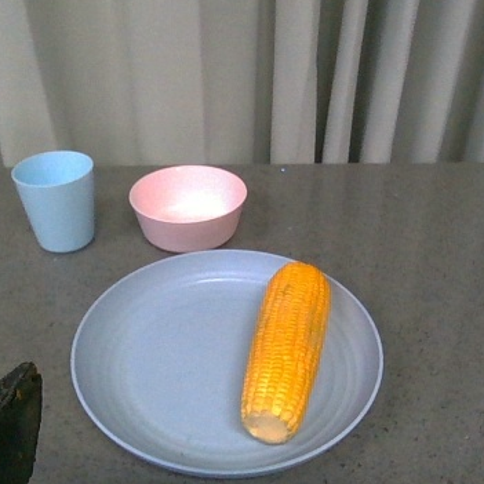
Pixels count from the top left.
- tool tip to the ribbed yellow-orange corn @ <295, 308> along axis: 25.0 cm
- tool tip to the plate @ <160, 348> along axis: 25.8 cm
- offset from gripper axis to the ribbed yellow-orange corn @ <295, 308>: 4.5 cm to the right; 16.6 cm down
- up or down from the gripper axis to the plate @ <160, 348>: down
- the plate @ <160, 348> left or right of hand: left
